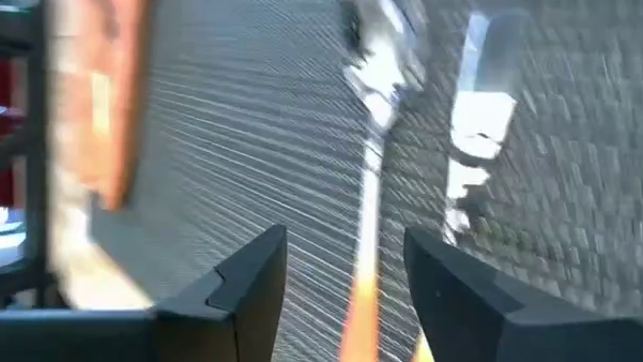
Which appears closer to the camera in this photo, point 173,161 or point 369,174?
point 369,174

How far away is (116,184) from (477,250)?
0.35m

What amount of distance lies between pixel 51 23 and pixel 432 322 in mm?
610

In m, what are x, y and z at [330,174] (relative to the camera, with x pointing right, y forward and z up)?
(0.005, 0.197, 0.004)

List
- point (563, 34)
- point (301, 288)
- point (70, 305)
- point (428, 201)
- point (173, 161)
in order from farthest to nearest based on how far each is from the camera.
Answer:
point (70, 305) → point (173, 161) → point (301, 288) → point (428, 201) → point (563, 34)

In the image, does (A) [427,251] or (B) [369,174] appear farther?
(B) [369,174]

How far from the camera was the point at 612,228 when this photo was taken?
0.403ft

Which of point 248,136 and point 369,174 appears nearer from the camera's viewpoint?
point 369,174

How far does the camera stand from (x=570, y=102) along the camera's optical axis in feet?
0.42

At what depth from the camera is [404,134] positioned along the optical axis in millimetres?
169

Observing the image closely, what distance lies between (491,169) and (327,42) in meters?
0.11

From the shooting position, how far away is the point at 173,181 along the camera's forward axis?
30.2cm

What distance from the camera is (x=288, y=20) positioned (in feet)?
0.69

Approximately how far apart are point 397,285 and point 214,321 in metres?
0.14

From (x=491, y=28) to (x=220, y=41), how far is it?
185mm

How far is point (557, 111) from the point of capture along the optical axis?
0.430 feet

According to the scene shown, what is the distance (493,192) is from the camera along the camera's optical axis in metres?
0.15

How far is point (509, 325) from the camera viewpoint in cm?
5.8

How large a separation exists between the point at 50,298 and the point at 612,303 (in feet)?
2.26

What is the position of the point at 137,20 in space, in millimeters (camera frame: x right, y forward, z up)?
(-170, 315, 148)

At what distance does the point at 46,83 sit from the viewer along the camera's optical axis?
48.4cm

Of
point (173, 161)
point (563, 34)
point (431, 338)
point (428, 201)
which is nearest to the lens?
point (431, 338)

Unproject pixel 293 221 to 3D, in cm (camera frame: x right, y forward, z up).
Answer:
(-1.7, 21.6, -2.5)
